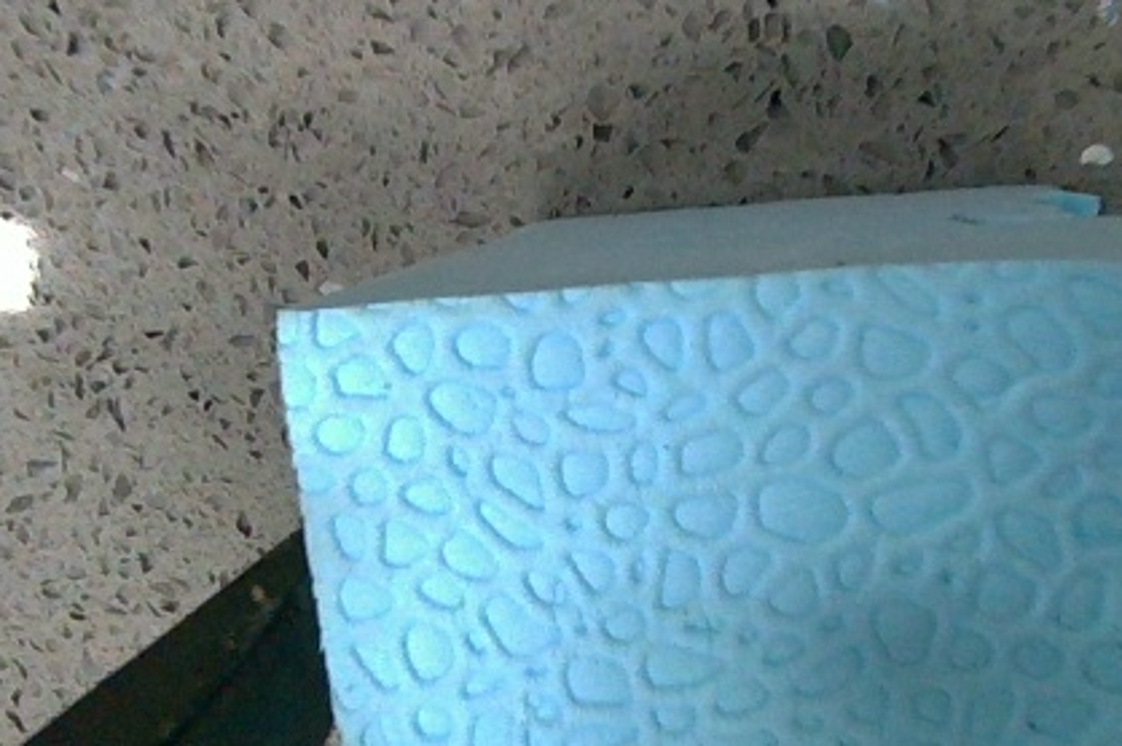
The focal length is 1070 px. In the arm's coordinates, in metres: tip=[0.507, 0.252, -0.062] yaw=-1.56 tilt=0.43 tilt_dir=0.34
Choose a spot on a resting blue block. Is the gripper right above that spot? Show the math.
Resting blue block: pixel (777, 556)
Spot straight below the gripper: (758, 534)
Error right in the picture ≈ 0.003 m
Error up in the picture ≈ 0.010 m (as if seen from straight overhead; perspective puts the point's pixel below the landing spot)
Picture right, in the arm's axes = (cos(yaw), sin(yaw)) = (cos(-1.56), sin(-1.56)) = (0.011, -1.000)
Picture up, in the arm's axes = (-sin(yaw), cos(yaw)) = (1.000, 0.011)
Move = error right * picture right + error up * picture up = 0.003 * (0.011, -1.000) + 0.010 * (1.000, 0.011) = (0.010, -0.003) m
Target = tip + move = (0.507, 0.252) + (0.010, -0.003) = (0.517, 0.249) m
Distance to move = sqrt(0.010^2 + (-0.003)^2) = 0.010 m
Lined up (within 0.02 m)? 0.010 < 0.02, so yes
